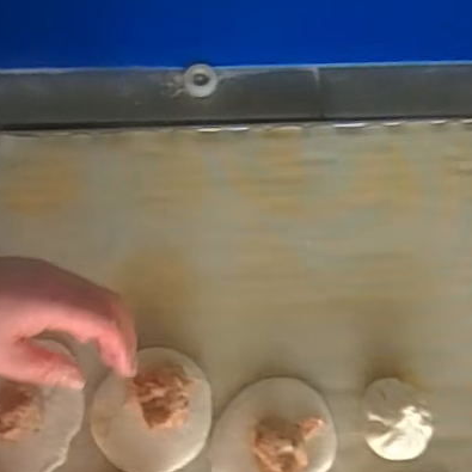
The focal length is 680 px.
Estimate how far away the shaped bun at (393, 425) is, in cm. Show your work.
Edges: (397, 379), (397, 462)
True size ≈ 6.3 cm
Size in the image = 462 − 379 = 83 px
Distance from the camera = focal length × true size / size in the image = 680 × 6.3 / 83 = 51.6 cm
